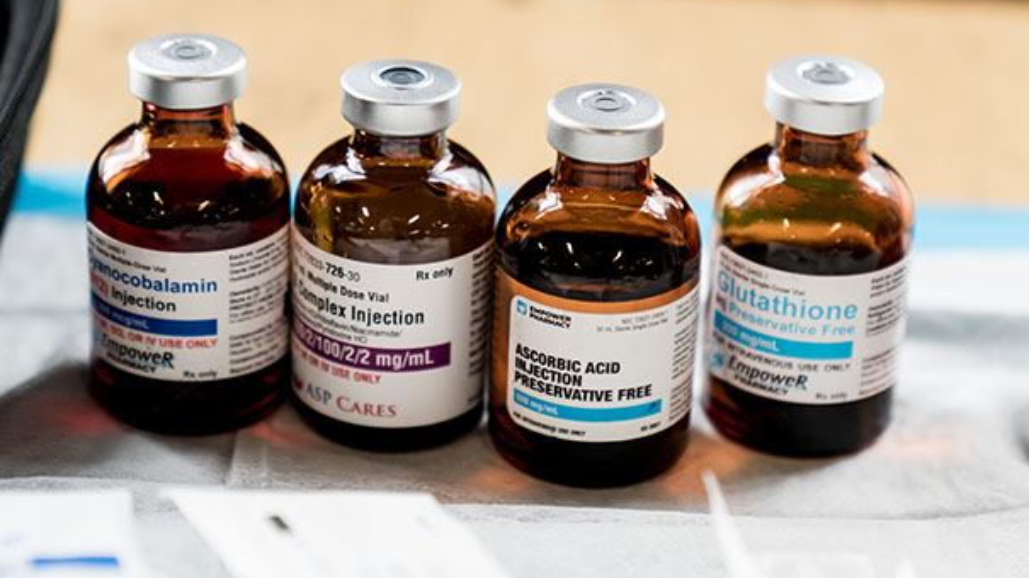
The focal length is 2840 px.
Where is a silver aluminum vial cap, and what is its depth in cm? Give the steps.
Pixel: (824, 94)
Opposite edges: (764, 90), (881, 97)
Apparent size = √((881 - 764)² + (97 - 90)²) = 117 px
Actual size ≈ 2.1 cm
Depth = focal length · actual size / apparent size = 2840 · 2.1 / 117 = 51.0 cm
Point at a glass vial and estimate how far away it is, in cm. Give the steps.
Pixel: (810, 271)
Opposite edges: (796, 454), (824, 56)
Apparent size = √((824 - 796)² + (454 - 56)²) = 399 px
Actual size ≈ 7.2 cm
Depth = focal length · actual size / apparent size = 2840 · 7.2 / 399 = 51.2 cm
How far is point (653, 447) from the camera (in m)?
0.512
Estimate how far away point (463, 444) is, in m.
0.525
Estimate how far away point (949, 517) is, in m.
0.509
